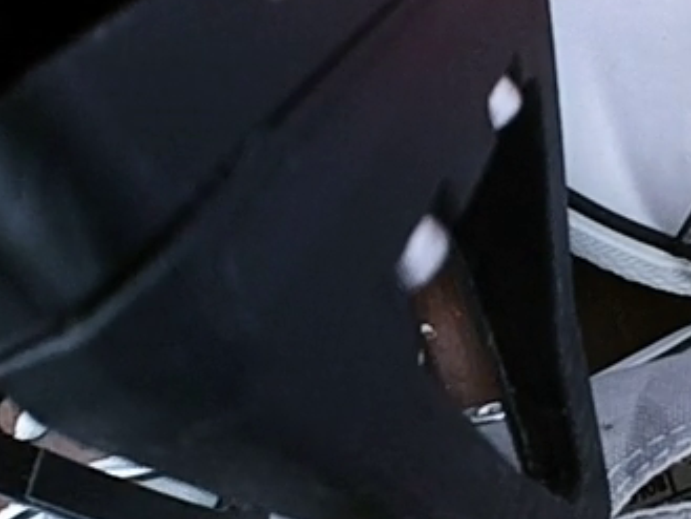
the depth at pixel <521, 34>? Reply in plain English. Depth: 68mm.
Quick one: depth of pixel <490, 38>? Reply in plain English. The camera is 61mm from pixel <490, 38>.
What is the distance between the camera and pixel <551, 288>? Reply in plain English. Its depth is about 81mm.
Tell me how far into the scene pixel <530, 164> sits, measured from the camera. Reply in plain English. About 77mm from the camera.
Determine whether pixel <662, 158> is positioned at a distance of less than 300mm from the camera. Yes
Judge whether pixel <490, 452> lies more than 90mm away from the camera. No
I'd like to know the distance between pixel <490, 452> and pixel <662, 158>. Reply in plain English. roughly 94mm
